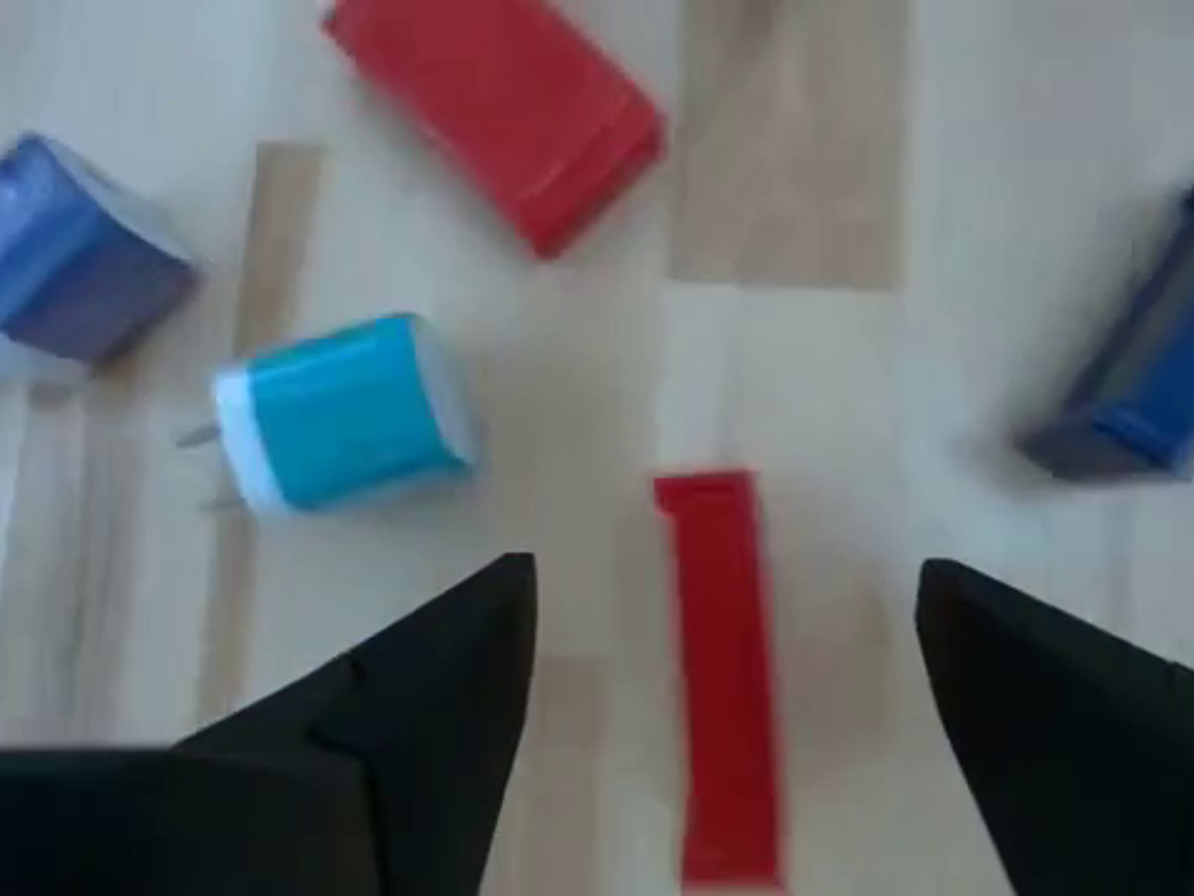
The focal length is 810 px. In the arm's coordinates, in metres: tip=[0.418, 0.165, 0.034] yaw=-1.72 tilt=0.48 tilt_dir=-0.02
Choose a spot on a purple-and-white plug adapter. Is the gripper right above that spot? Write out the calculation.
Purple-and-white plug adapter: at (31, 250)
Going straight down, the gripper lands at: (731, 587)
Gap right in the picture ~ -0.120 m
Gap up in the picture ~ 0.057 m
Picture right, in the arm's axes = (cos(yaw), sin(yaw)) = (cos(-1.72), sin(-1.72)) = (-0.149, -0.989)
Picture up, in the arm's axes = (-sin(yaw), cos(yaw)) = (0.989, -0.149)
Move = gap right * picture right + gap up * picture up = -0.120 * (-0.149, -0.989) + 0.057 * (0.989, -0.149) = (0.074, 0.110) m
Target = tip + move = (0.418, 0.165) + (0.074, 0.110) = (0.492, 0.275) m
Length of the move = sqrt(0.074**2 + 0.110**2) = 0.133 m
Lined up (within 0.02 m)? 0.133 >= 0.02, so no
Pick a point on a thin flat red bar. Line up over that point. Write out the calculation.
Thin flat red bar: at (715, 660)
Going straight down, the gripper lands at: (731, 587)
Gap right in the picture ~ -0.002 m
Gap up in the picture ~ -0.010 m
Picture right, in the arm's axes = (cos(yaw), sin(yaw)) = (cos(-1.72), sin(-1.72)) = (-0.149, -0.989)
Picture up, in the arm's axes = (-sin(yaw), cos(yaw)) = (0.989, -0.149)
Move = gap right * picture right + gap up * picture up = -0.002 * (-0.149, -0.989) + (-0.010) * (0.989, -0.149) = (-0.010, 0.003) m
Target = tip + move = (0.418, 0.165) + (-0.010, 0.003) = (0.408, 0.168) m
Length of the move = sqrt((-0.010)**2 + 0.003**2) = 0.010 m
Lined up before the move (within 0.02 m)? 0.010 < 0.02, so yes
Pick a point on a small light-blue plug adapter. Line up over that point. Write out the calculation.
Small light-blue plug adapter: at (332, 409)
Going straight down, the gripper lands at: (731, 587)
Gap right in the picture ~ -0.063 m
Gap up in the picture ~ 0.028 m
Picture right, in the arm's axes = (cos(yaw), sin(yaw)) = (cos(-1.72), sin(-1.72)) = (-0.149, -0.989)
Picture up, in the arm's axes = (-sin(yaw), cos(yaw)) = (0.989, -0.149)
Move = gap right * picture right + gap up * picture up = -0.063 * (-0.149, -0.989) + 0.028 * (0.989, -0.149) = (0.037, 0.058) m
Target = tip + move = (0.418, 0.165) + (0.037, 0.058) = (0.455, 0.223) m
Length of the move = sqrt(0.037**2 + 0.058**2) = 0.069 m
Lined up before the move (within 0.02 m)? 0.069 >= 0.02, so no
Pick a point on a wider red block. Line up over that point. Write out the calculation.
Wider red block: at (501, 113)
Going straight down, the gripper lands at: (731, 587)
Gap right in the picture ~ -0.040 m
Gap up in the picture ~ 0.084 m
Picture right, in the arm's axes = (cos(yaw), sin(yaw)) = (cos(-1.72), sin(-1.72)) = (-0.149, -0.989)
Picture up, in the arm's axes = (-sin(yaw), cos(yaw)) = (0.989, -0.149)
Move = gap right * picture right + gap up * picture up = -0.040 * (-0.149, -0.989) + 0.084 * (0.989, -0.149) = (0.089, 0.027) m
Target = tip + move = (0.418, 0.165) + (0.089, 0.027) = (0.507, 0.192) m
Length of the move = sqrt(0.089**2 + 0.027**2) = 0.093 m
Lined up before the move (within 0.02 m)? 0.093 >= 0.02, so no
